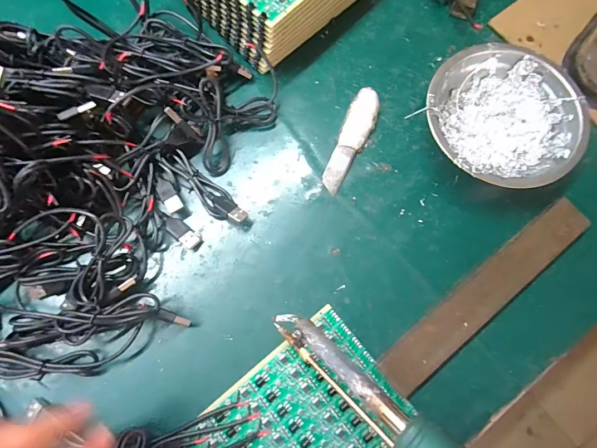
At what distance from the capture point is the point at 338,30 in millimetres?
336

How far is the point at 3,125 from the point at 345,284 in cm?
26.6

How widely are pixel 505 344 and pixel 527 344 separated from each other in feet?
0.060

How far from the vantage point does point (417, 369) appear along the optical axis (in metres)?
0.250

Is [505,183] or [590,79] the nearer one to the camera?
[505,183]

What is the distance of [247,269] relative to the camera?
0.944 feet

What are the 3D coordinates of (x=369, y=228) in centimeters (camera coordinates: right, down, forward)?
(6.1, 0.4, 29.0)

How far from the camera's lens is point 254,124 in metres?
0.311

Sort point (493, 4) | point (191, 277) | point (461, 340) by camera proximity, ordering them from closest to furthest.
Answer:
point (461, 340), point (191, 277), point (493, 4)

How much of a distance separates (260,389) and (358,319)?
9.3cm

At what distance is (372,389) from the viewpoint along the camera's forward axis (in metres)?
0.194

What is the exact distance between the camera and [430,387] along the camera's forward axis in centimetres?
25.7

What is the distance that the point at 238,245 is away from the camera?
0.951 feet

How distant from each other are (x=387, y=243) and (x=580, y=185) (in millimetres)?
177

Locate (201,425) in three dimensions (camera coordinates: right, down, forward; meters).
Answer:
(-0.072, 0.150, 0.255)

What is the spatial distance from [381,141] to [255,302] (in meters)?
0.181

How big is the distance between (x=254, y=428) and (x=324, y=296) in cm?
11.0

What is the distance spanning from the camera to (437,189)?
297mm

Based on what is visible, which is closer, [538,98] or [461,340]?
[461,340]

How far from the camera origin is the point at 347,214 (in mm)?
293

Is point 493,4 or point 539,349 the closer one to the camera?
point 539,349

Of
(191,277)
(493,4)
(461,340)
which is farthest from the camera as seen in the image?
(493,4)

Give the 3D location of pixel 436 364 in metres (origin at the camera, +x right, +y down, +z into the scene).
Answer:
(0.103, 0.104, 0.250)
